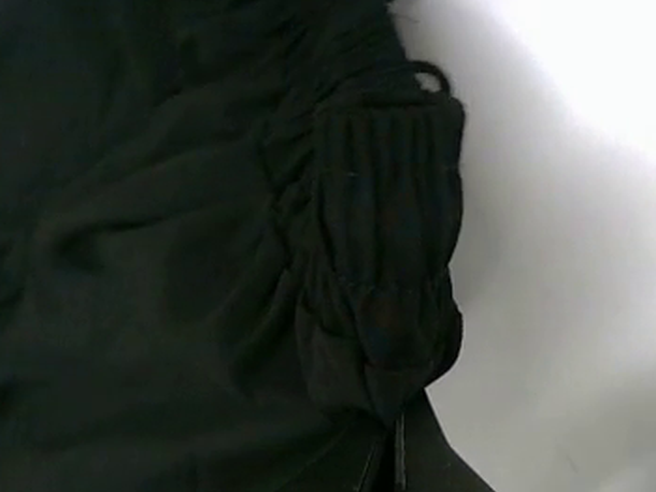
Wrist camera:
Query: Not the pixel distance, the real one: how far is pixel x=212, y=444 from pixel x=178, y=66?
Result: approx. 14.0 centimetres
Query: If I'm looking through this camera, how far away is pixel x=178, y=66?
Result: approx. 28.9 centimetres
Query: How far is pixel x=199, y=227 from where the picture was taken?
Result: approx. 27.1 centimetres
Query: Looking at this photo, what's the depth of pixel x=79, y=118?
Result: approx. 31.1 centimetres
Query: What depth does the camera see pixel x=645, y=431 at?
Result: approx. 27.3 centimetres
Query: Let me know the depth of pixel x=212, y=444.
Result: approx. 26.6 centimetres
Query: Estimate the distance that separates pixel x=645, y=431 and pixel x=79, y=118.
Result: approx. 25.7 centimetres
